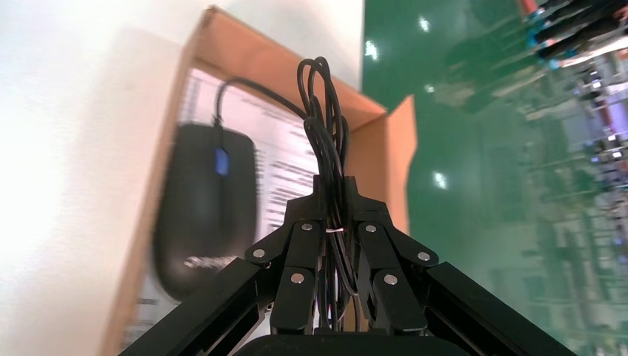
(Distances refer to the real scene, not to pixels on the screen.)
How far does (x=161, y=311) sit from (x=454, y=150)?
207.4cm

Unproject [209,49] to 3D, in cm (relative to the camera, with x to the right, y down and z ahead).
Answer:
(-7.6, -9.4, 22.8)

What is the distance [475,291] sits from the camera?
0.086 metres

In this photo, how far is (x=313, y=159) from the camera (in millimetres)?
287

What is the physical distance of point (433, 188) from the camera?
1791 millimetres

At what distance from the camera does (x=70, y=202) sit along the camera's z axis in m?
0.186

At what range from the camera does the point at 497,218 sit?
2126mm

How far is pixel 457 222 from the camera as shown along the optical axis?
1.847m

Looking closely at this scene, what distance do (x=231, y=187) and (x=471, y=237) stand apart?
196.0cm

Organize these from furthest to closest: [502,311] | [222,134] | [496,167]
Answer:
[496,167] → [222,134] → [502,311]

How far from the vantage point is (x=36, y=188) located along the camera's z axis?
0.179 m

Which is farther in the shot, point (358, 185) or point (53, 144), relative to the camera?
point (358, 185)

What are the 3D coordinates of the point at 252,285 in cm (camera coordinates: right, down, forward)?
(-1.8, 2.9, 9.1)

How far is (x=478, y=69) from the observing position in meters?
2.506

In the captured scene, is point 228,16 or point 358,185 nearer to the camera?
point 228,16

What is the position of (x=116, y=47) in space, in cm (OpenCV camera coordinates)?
(-13.7, -9.2, 21.9)

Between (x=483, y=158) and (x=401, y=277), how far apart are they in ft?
7.869

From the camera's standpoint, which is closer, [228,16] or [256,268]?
[256,268]

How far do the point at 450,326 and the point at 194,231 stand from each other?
6.75 inches

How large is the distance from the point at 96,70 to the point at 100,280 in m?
0.134

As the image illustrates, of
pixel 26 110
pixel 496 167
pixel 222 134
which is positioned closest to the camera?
pixel 26 110

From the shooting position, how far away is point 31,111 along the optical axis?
0.607 ft

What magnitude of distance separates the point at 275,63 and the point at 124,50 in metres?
0.104
